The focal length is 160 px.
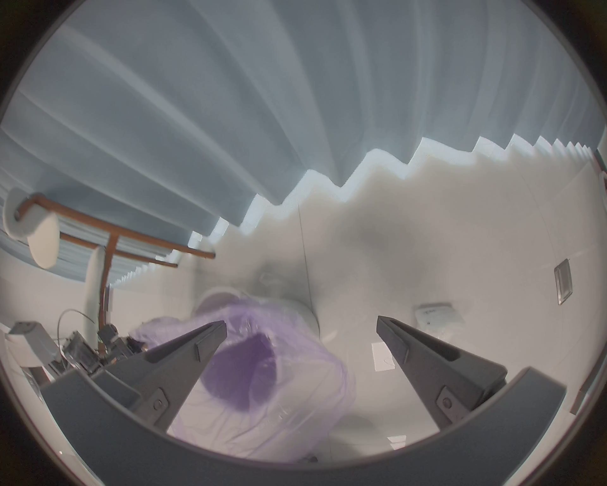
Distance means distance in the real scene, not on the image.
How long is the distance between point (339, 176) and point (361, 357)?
461 mm

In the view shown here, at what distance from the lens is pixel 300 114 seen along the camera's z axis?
10.41 inches

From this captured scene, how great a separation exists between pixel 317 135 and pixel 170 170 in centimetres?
35.9

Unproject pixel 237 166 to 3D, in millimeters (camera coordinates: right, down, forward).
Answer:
(-149, -176, 337)

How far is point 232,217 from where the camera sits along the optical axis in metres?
0.534

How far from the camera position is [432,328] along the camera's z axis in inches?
10.20

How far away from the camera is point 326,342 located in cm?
38.5

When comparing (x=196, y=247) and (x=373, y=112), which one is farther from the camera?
(x=196, y=247)

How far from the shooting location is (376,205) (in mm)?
429

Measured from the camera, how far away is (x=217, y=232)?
0.673m

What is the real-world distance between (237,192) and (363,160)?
16.72 inches

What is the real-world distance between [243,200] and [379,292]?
1.651ft

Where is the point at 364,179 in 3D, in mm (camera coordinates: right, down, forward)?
(187, -195, 462)

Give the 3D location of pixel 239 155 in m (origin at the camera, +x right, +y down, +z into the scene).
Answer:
(-0.141, -0.194, 0.319)

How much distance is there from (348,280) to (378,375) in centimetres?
25.2

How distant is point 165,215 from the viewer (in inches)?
18.26

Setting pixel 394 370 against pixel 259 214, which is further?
pixel 259 214

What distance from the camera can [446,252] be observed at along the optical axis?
12.63 inches

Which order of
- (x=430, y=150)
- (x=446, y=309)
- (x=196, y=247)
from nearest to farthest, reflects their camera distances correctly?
1. (x=446, y=309)
2. (x=430, y=150)
3. (x=196, y=247)

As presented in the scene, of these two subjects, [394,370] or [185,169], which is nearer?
[394,370]

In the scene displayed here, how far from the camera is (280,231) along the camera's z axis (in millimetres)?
536

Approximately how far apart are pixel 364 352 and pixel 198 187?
2.008 ft

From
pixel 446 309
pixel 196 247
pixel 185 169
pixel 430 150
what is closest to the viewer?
pixel 446 309
